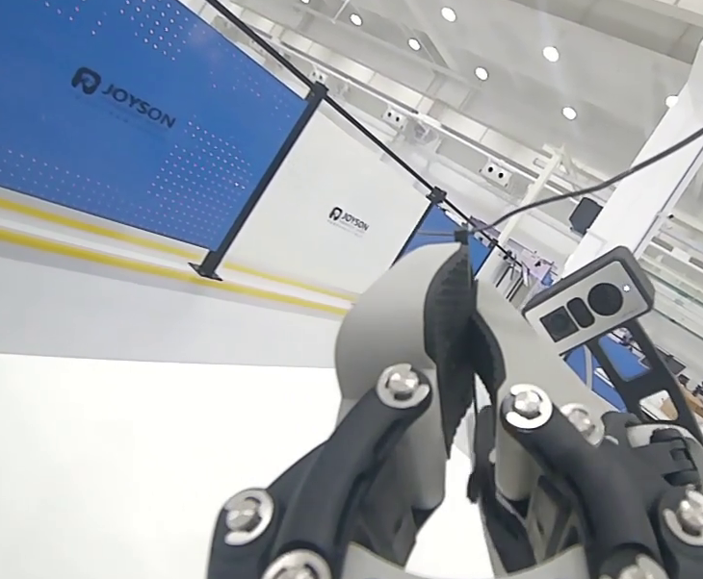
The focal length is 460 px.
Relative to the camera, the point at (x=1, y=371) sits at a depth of 0.40 m.
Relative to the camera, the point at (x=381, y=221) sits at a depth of 3.40 m.
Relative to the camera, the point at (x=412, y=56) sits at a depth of 6.03 m.
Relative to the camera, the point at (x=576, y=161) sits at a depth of 5.43 m.
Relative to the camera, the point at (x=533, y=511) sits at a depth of 0.08 m.
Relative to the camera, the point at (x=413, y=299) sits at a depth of 0.10 m.
